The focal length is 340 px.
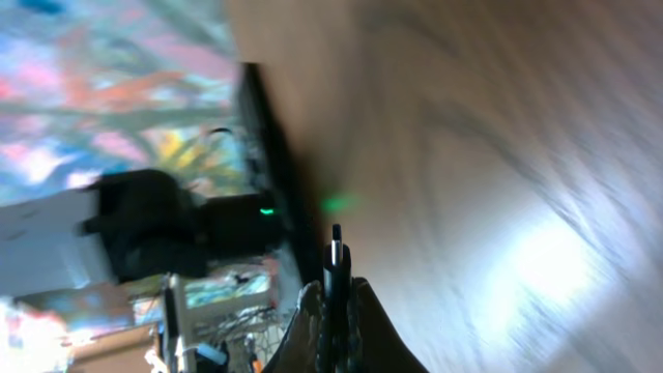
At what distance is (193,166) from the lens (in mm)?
1155

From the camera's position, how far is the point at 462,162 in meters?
0.172

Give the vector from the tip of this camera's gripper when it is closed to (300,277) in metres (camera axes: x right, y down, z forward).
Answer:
(-0.023, 0.045, 0.195)

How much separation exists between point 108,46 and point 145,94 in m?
0.151

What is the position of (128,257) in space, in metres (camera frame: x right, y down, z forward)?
(-0.139, 0.051, 0.233)

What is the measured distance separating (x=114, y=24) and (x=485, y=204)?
0.800 meters

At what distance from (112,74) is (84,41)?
3.55 inches

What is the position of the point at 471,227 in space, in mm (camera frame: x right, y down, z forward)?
(73, 22, 170)

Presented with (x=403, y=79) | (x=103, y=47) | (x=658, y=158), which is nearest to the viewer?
(x=658, y=158)

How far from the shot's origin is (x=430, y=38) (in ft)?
0.601

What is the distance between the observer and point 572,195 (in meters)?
0.130

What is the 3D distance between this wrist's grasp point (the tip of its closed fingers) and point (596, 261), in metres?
0.105

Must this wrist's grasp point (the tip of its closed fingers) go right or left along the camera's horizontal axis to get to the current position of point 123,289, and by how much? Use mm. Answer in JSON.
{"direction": "left", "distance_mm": 141}

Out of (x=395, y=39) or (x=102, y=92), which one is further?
(x=102, y=92)

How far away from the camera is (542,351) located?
14.4 cm

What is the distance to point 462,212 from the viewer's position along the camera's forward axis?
0.571ft

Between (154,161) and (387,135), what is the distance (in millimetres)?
1044

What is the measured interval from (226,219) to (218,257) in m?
0.034

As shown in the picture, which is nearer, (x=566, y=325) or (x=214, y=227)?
(x=566, y=325)

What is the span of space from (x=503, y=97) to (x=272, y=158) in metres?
0.237

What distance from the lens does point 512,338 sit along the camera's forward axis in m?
0.155

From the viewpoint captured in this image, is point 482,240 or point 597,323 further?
point 482,240

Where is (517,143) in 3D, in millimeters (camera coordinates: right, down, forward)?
(83, -18, 147)

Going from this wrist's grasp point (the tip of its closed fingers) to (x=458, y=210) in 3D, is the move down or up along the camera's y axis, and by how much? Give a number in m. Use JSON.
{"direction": "up", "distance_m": 0.021}

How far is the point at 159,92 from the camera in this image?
855mm

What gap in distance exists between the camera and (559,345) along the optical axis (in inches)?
5.41

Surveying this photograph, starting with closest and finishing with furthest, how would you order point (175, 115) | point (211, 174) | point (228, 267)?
point (228, 267)
point (175, 115)
point (211, 174)
